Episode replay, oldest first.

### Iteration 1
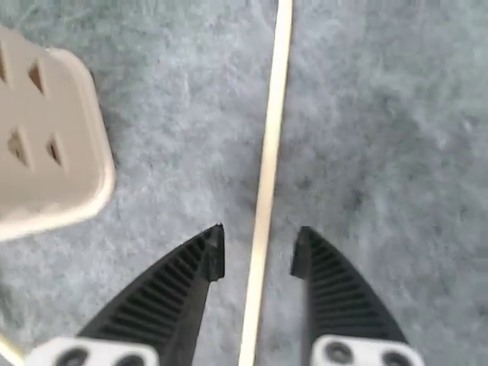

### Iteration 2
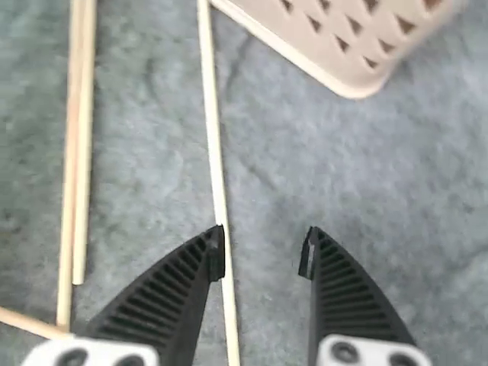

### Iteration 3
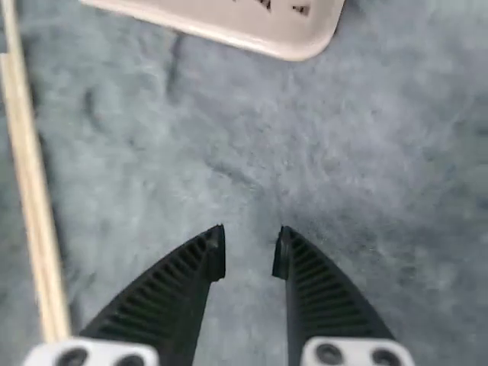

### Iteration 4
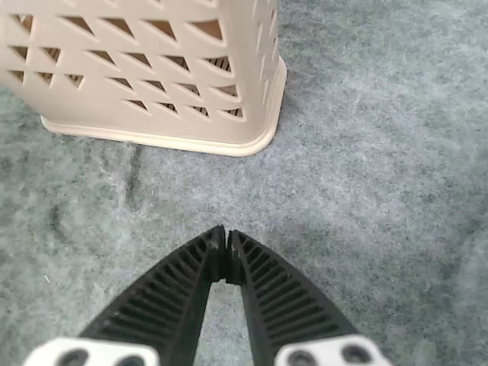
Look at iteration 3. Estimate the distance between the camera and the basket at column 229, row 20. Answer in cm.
16.0
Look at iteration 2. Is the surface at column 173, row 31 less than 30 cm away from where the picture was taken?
Yes
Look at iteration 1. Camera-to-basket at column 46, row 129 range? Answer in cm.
12.0
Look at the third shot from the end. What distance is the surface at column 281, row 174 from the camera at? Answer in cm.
18.5
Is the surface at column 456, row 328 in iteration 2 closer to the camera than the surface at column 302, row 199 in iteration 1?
No
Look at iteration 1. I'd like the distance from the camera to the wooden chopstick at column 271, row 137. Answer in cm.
13.8
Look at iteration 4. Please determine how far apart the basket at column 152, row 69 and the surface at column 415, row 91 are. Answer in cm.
13.6
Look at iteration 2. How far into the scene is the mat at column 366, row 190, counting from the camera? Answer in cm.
18.7
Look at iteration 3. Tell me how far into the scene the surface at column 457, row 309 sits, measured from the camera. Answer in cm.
14.2
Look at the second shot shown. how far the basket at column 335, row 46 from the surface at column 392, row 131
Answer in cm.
6.1
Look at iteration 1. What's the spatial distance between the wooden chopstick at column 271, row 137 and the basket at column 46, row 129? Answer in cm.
8.1
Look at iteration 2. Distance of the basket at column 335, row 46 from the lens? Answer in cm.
16.1
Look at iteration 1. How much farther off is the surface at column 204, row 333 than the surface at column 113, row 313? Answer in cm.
6.1
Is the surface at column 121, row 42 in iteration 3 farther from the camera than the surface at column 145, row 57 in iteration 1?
Yes
